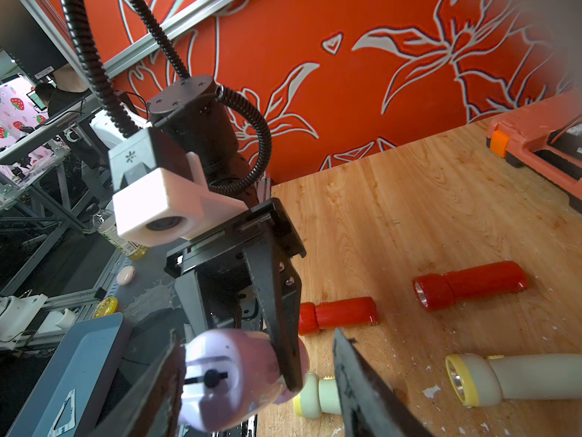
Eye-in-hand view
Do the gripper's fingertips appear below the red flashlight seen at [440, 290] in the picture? Yes.
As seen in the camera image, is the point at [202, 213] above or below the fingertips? In the camera image, the point at [202, 213] is above the fingertips.
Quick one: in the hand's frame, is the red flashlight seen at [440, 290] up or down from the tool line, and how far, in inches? The gripper should go 5.7 in down.
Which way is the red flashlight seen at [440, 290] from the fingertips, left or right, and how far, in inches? Maybe 9.6 in to the right.
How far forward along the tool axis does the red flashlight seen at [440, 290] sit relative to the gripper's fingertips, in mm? About 190 mm along the axis.
